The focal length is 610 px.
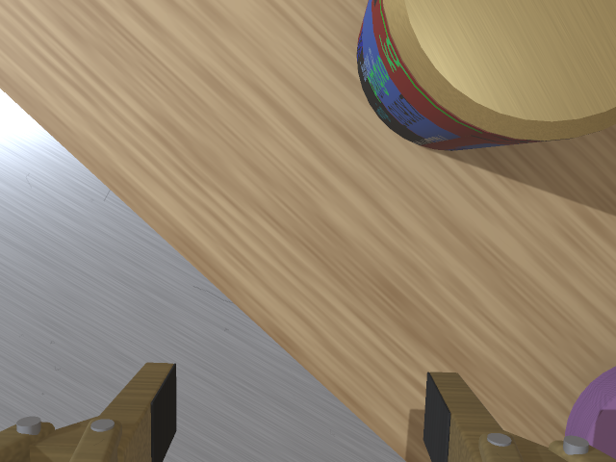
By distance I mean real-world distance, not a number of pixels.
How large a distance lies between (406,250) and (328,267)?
0.106 feet

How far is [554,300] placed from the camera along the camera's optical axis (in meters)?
0.251

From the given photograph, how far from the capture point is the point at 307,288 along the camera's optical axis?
25.3 cm

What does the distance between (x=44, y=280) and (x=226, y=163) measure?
0.304 feet

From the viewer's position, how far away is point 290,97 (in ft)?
0.803

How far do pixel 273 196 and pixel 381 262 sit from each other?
2.03 inches

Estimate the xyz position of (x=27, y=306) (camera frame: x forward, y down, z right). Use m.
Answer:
(0.258, 0.032, -0.120)

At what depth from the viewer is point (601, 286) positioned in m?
0.250

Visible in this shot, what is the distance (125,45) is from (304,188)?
0.302ft

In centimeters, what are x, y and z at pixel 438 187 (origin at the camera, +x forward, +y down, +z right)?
(24.7, -1.8, 5.2)

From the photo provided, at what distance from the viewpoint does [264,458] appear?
0.262 m

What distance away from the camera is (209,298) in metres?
0.255

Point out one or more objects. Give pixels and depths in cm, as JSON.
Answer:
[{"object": "can", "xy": [518, 65], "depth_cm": 13.5}]

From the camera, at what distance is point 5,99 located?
24.8cm

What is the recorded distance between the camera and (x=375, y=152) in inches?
9.70
